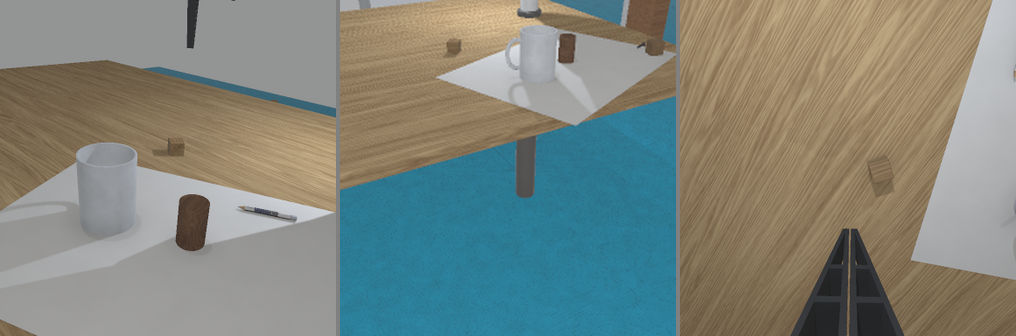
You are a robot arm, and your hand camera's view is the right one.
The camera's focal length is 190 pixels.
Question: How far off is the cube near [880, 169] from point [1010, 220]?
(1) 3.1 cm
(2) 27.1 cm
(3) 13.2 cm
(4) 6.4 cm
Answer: 2

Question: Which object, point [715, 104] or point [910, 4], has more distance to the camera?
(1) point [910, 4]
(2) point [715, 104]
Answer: 2

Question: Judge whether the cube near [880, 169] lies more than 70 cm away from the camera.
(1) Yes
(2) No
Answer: 2

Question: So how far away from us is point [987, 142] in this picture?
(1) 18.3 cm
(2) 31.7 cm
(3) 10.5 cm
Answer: 2

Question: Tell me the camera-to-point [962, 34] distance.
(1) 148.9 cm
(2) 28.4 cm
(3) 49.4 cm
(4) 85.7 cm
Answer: 2

